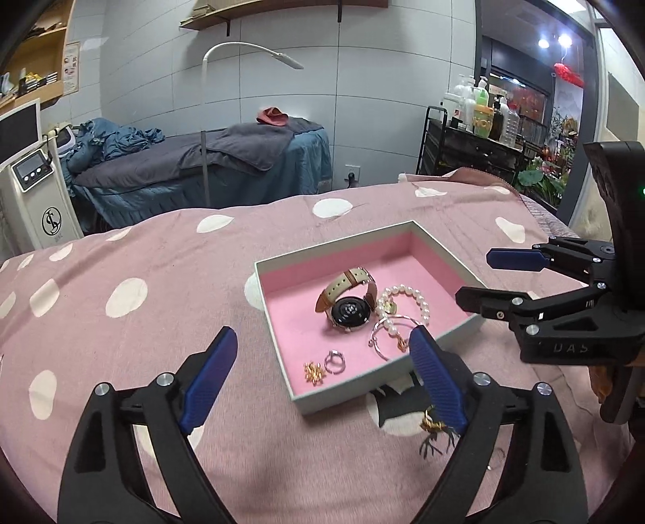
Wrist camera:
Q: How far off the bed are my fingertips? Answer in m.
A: 0.090 m
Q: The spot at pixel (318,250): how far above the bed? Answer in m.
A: 0.039 m
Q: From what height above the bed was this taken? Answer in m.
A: 0.201 m
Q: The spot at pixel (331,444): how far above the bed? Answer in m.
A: 0.000 m
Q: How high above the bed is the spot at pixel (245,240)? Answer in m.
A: 0.000 m
